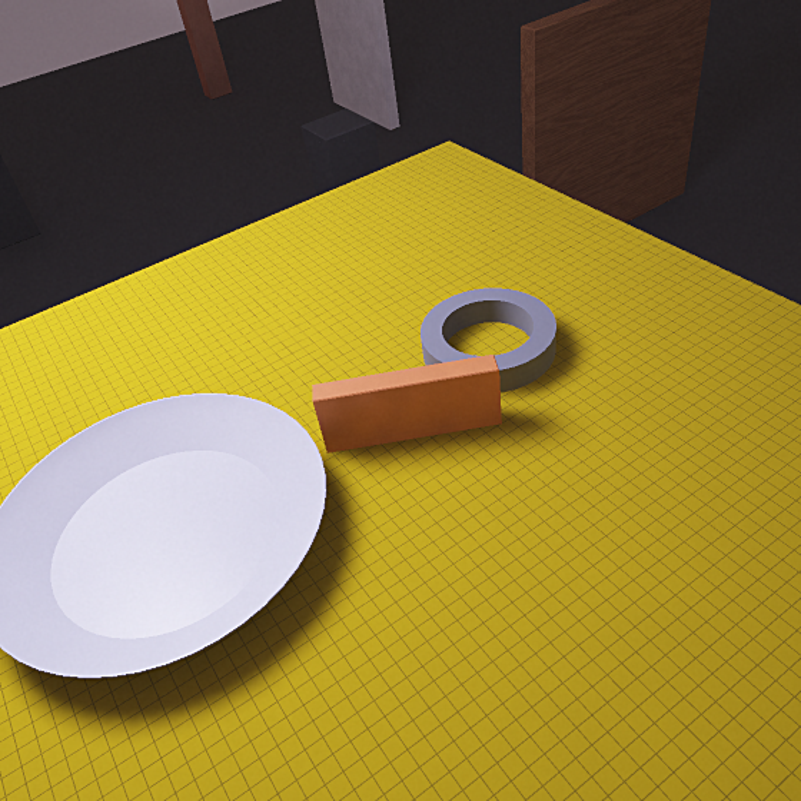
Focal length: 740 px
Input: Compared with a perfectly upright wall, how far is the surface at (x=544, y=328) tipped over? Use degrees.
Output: 90
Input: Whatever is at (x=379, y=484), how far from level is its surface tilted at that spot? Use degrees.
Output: 0
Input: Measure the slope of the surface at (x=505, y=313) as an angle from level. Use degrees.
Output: 90
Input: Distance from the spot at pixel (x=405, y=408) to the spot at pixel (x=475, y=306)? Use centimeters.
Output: 15
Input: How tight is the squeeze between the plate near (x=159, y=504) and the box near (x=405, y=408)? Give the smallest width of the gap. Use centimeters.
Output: 1
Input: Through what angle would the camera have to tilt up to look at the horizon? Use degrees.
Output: 42
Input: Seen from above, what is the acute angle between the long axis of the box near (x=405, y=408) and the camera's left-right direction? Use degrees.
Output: 6
